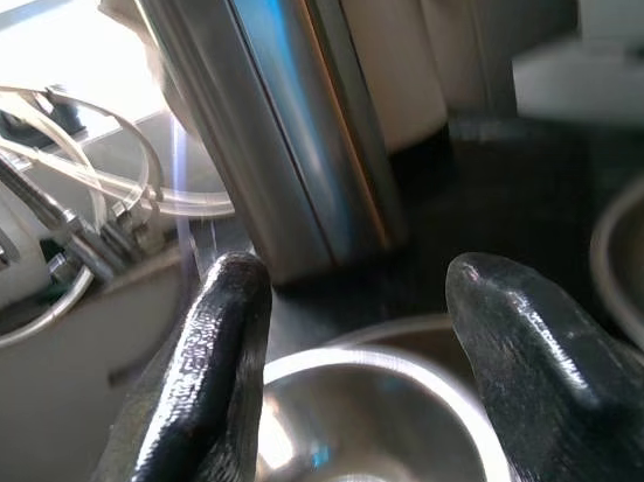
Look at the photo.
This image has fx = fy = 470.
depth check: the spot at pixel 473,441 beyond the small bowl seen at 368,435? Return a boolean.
False
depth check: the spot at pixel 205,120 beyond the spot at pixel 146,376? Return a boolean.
True
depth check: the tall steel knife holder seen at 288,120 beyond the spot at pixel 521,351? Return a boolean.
True
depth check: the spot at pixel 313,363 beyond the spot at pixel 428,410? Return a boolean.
True
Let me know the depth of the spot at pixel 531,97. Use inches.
Roughly 20.3 in.
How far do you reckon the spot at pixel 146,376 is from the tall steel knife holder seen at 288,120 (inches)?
Roughly 9.3 in.
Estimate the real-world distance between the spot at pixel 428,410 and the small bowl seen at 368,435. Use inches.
Roughly 1.3 in.
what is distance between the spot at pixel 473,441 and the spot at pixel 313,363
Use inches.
Roughly 2.9 in.
